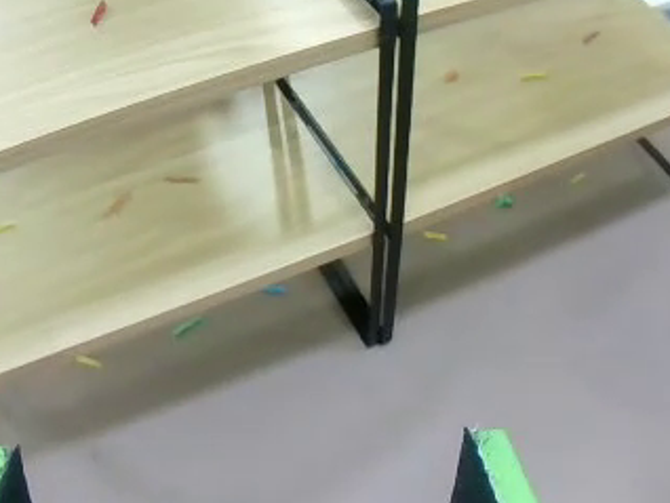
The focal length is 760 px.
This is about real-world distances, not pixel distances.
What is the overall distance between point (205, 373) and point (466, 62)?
0.36 metres

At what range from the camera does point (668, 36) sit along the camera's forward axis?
0.70 metres

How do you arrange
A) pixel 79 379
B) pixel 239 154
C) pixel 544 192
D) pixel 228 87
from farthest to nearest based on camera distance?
pixel 544 192, pixel 79 379, pixel 239 154, pixel 228 87

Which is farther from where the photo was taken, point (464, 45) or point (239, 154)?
point (464, 45)

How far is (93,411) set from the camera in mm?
640

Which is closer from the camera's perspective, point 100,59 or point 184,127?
point 100,59

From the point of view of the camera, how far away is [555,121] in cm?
62.6

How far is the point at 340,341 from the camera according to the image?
2.246 feet

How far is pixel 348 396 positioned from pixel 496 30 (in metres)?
0.37

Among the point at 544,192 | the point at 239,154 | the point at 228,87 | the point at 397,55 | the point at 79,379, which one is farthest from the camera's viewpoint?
the point at 544,192

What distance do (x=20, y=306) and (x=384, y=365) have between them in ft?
1.04

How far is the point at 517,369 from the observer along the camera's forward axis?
0.67m

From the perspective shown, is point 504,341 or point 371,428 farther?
point 504,341

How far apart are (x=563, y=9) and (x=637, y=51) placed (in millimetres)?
89

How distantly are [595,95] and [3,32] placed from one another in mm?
486

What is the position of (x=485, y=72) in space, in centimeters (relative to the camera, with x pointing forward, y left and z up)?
(66.6, -13.7, 15.9)

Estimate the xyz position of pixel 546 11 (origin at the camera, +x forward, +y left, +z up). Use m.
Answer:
(0.725, -0.217, 0.238)

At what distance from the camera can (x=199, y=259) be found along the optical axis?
1.780 ft

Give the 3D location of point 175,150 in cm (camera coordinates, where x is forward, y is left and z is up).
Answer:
(61.5, 12.9, 8.3)

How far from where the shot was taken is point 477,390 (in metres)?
0.66

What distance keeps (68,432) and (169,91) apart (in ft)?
1.23

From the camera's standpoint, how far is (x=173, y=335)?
2.256 feet

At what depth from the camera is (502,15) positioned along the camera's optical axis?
0.72 metres
